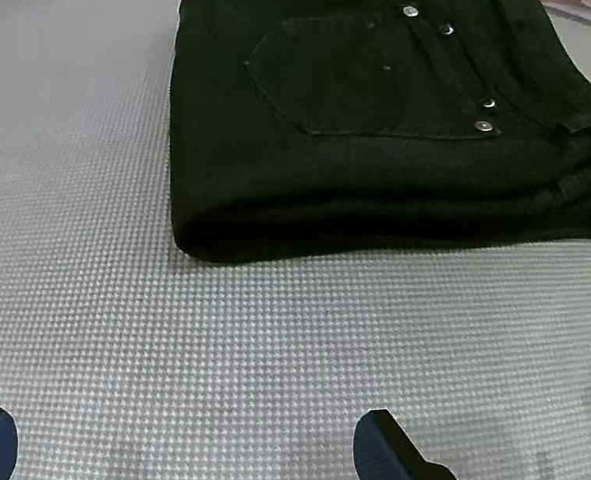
In three-dimensional space, how far apart are the folded black pants located at (x=385, y=118) and the point at (x=585, y=178)? Answer in millimeters. A rough figure will do. 114 millimetres
Which is farther from the spot the photo was taken from, the point at (x=490, y=421) or the point at (x=212, y=23)? the point at (x=212, y=23)
How much farther than the point at (x=438, y=365) is the folded black pants located at (x=385, y=118) from the camera? Answer in millimeters. A rough figure will do. 55 millimetres
